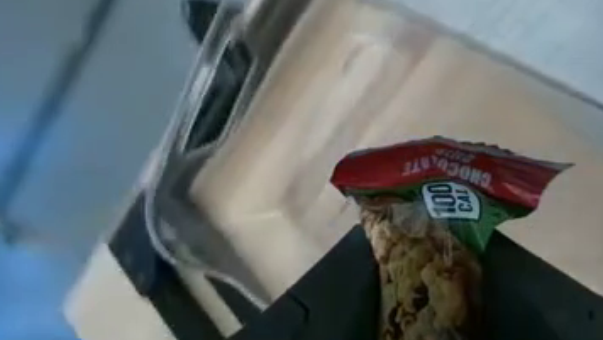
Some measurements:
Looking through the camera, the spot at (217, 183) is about 43.1 cm away.
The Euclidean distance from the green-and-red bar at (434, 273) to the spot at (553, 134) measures 23.2 cm.
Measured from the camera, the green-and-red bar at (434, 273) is 8.7 cm away.
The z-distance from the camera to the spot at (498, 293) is 8.3 cm.
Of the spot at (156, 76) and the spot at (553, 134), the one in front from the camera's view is the spot at (553, 134).
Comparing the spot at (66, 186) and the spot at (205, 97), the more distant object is the spot at (66, 186).
